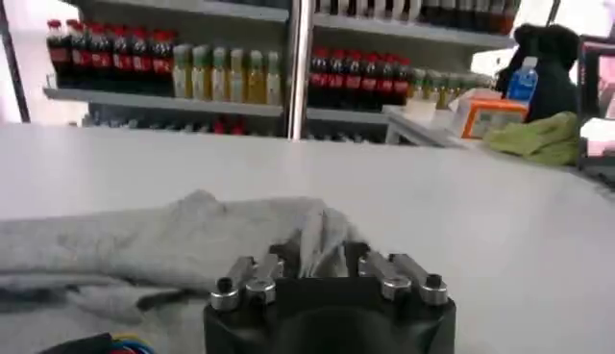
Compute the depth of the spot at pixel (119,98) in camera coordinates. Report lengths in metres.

approximately 1.203m

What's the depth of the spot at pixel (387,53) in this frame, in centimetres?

approximately 152.4cm

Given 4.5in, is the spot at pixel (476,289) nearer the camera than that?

no

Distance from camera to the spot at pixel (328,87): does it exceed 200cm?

no

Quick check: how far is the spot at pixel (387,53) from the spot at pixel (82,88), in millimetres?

approximately 1305mm

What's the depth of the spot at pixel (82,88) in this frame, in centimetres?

approximately 118.4cm

